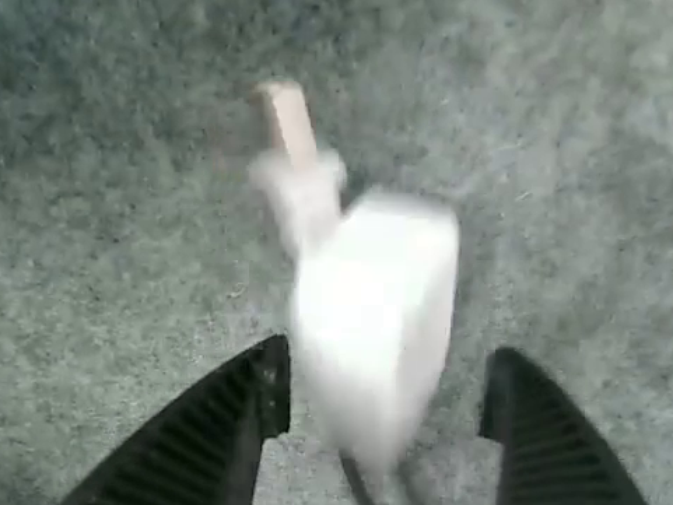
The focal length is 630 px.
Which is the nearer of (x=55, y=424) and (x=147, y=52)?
(x=147, y=52)

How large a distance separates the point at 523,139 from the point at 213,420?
9.4 cm

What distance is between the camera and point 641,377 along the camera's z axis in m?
0.171

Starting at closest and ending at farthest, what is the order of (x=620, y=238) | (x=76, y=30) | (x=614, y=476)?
(x=614, y=476) → (x=76, y=30) → (x=620, y=238)

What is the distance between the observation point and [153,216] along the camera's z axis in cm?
15.1

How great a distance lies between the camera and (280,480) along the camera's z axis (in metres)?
0.178

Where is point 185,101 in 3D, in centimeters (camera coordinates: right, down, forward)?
(-3.4, -3.4, 14.2)

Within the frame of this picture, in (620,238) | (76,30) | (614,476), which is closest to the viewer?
(614,476)

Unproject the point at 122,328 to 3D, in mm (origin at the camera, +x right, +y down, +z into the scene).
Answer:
(-54, 19, 160)

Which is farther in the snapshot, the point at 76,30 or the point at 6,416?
the point at 6,416

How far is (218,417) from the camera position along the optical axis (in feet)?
0.351

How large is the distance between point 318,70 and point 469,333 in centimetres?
7.6

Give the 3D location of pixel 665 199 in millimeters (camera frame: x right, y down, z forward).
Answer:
(81, -13, 154)

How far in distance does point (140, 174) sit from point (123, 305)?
3.4 cm

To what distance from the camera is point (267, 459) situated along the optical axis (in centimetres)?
17.5

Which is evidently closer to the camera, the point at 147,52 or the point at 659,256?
the point at 147,52

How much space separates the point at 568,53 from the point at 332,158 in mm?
58

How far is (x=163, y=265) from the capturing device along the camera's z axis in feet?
0.508

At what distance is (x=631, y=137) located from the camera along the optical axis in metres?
0.148

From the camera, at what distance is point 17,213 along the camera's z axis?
0.149 metres

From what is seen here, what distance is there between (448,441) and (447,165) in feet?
0.257

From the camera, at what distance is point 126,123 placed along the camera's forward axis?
5.64 inches

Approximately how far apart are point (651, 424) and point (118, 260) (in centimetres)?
15.1
